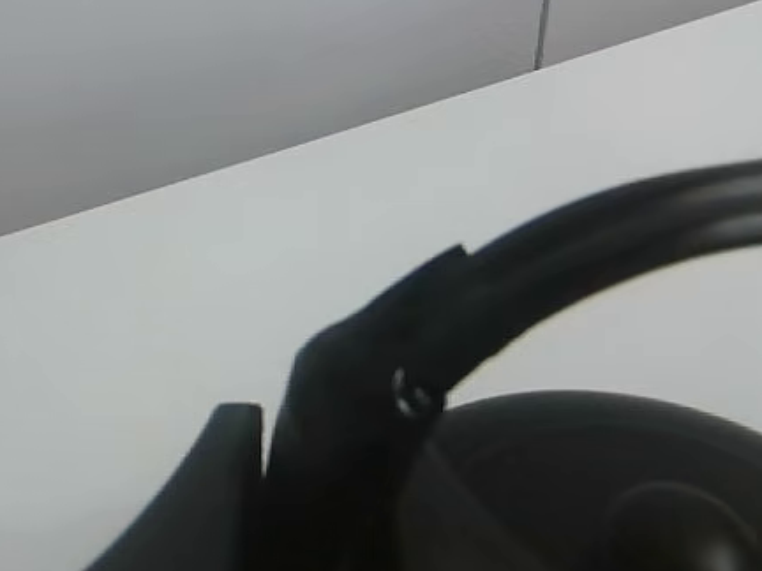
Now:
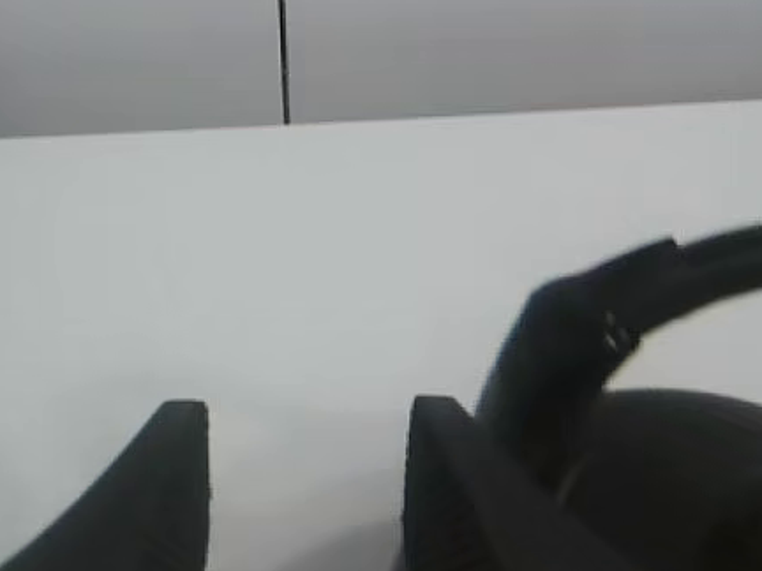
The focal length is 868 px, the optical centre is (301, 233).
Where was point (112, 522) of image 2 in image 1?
on the gripper
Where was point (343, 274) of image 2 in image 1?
[7, 503]
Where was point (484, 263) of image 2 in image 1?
[162, 437]
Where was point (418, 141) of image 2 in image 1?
[78, 297]
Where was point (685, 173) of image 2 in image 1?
[346, 264]
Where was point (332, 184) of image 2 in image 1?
out of view
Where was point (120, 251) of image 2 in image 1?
out of view
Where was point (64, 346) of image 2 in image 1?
out of view
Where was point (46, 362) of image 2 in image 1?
out of view
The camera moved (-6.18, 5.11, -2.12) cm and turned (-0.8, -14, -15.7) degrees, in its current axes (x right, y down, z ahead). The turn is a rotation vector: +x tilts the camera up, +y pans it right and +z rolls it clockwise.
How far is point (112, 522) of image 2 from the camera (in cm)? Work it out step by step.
Match in image 1: it moves with the camera, so can't triangulate
Estimated depth ≈ 8.4 cm
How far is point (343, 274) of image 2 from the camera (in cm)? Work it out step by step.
Match in image 1: (7, 503)
Lens distortion: small
Corrected for the turn = (7, 503) rotated by (0.8, 14, 15.7) degrees = (172, 418)
Shift in x = 172 − 343 = -171 px
Pixels from centre = 172 − 301 = -129 px
Depth = (focal length × move right − pixels from centre × move ahead) / shift = (868 × (-6.18) − (-129) × (-2.12)) / (-171) = (-5364.24 − 273.48) / (-171) = -5637.72 / (-171) = 33.0 cm
